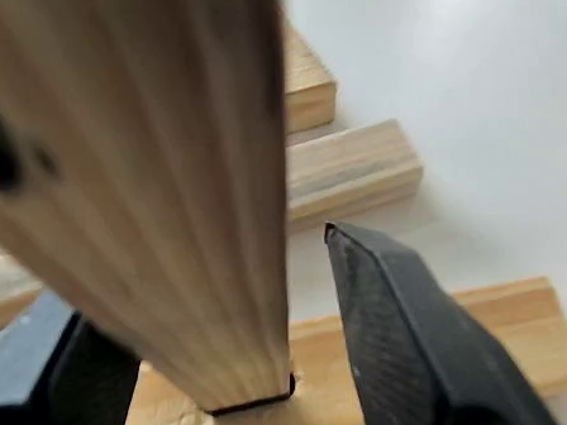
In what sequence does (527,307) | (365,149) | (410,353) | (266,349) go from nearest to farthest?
(410,353) → (266,349) → (527,307) → (365,149)

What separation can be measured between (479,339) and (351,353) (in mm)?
30

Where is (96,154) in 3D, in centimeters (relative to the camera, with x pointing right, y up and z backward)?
(-2.2, 0.7, -4.4)

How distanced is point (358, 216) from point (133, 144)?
0.149 m

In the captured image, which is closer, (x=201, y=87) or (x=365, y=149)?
(x=201, y=87)

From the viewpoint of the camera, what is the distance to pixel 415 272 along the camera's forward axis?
0.229ft

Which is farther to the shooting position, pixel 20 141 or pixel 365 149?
pixel 365 149

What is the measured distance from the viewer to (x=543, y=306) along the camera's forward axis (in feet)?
0.456

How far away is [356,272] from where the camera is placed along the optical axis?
7.9 centimetres

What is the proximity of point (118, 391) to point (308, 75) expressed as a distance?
17.9 centimetres

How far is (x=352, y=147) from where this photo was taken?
18.2 cm

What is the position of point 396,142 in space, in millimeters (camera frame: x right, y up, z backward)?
(52, 33, -183)

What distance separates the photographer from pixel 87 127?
0.041 metres

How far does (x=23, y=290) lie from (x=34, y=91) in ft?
0.432

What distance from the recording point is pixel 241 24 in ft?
0.127

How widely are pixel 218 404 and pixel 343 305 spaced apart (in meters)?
0.051

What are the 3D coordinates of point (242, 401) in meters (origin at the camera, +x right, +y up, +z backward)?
(-0.012, -0.055, -0.111)

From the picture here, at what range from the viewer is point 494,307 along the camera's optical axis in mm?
138

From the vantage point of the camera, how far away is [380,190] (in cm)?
17.7

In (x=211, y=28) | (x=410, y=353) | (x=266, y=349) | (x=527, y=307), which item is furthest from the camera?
(x=527, y=307)

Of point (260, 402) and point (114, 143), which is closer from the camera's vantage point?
point (114, 143)

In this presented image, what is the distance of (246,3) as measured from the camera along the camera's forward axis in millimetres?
38
